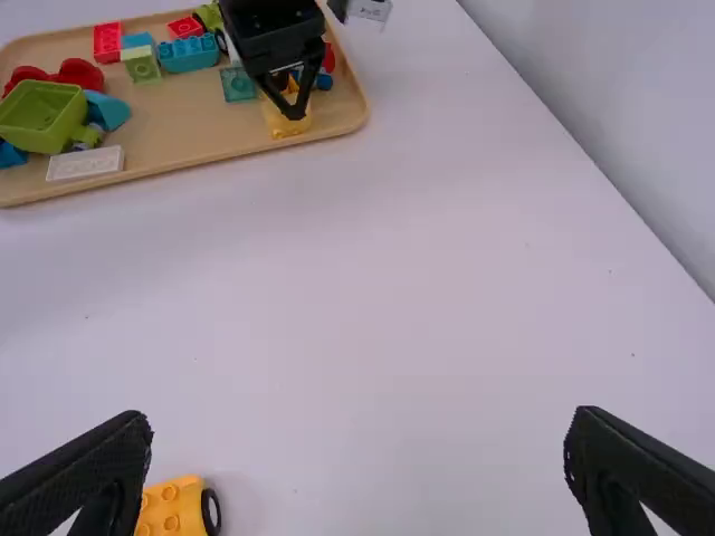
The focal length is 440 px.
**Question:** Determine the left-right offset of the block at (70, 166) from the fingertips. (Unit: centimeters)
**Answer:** It comes to 26.8cm left.

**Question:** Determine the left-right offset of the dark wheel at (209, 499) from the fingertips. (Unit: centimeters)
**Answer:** It comes to 9.4cm left.

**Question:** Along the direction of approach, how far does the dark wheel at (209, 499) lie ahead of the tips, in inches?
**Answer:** 4.4in.

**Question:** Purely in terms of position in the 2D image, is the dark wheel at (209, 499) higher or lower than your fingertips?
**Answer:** In the 2D image, the dark wheel at (209, 499) appears lower than the fingertips.

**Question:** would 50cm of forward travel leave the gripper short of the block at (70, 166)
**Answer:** No.

